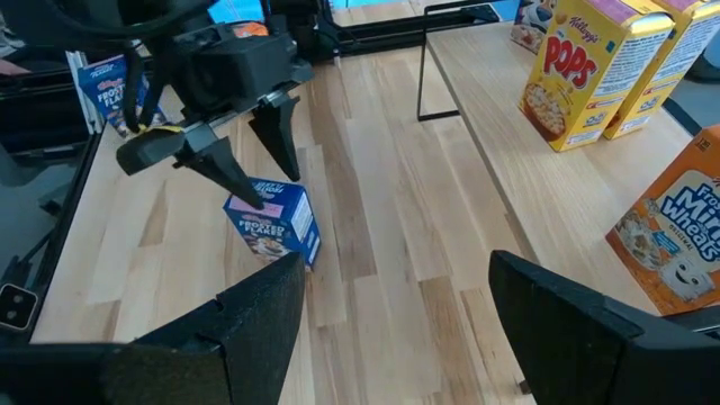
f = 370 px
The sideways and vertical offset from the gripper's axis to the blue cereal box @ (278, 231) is 4.0 inches left and 4.0 inches down.
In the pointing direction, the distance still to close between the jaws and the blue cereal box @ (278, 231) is 9.5 inches.
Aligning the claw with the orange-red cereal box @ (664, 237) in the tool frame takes 7.2 inches right and 1.9 inches down.
